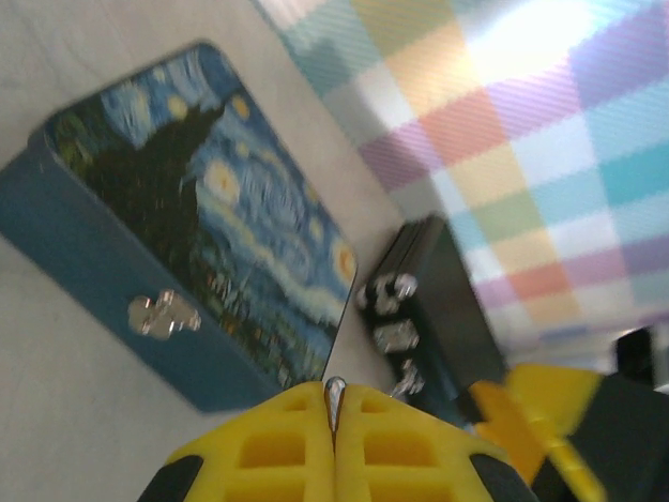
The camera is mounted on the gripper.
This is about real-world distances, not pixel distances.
The spot at <176, 323> to the spot at <224, 443>, how far? Reply in plain English.
The spot at <176, 323> and the spot at <224, 443> sit about 12.8 cm from each other.
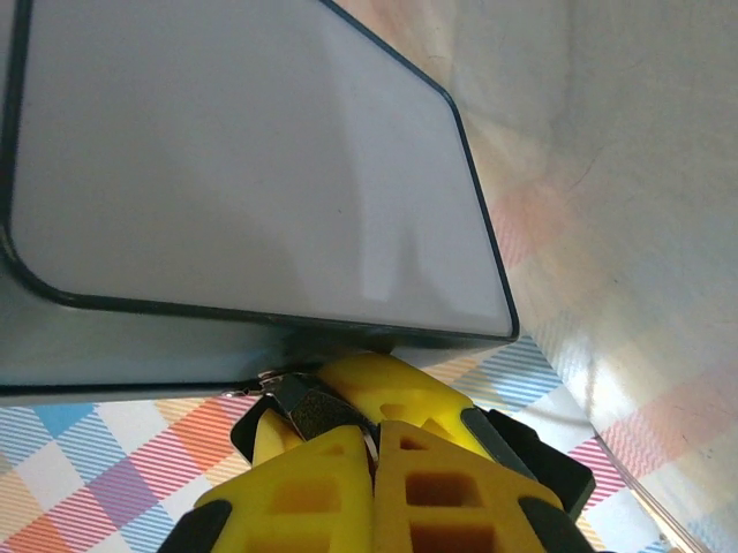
The spot at <406, 342> to the spot at <692, 180>, how far? Reply in plain English.
The spot at <406, 342> and the spot at <692, 180> sit about 8.3 cm from each other.
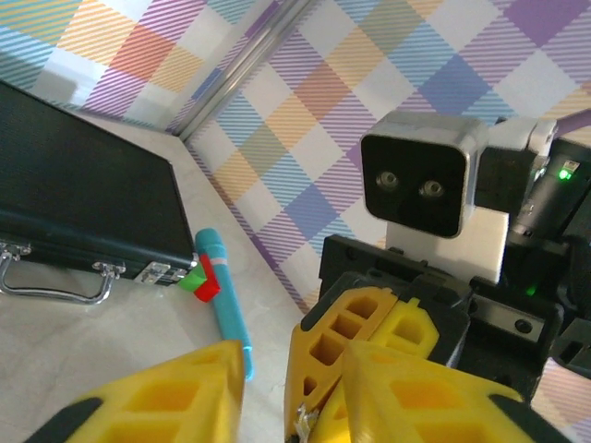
The spot at <321, 46> to the spot at <392, 352>, how far? Reply in plain English.
The spot at <321, 46> and the spot at <392, 352> sit about 76.0 cm from each other.
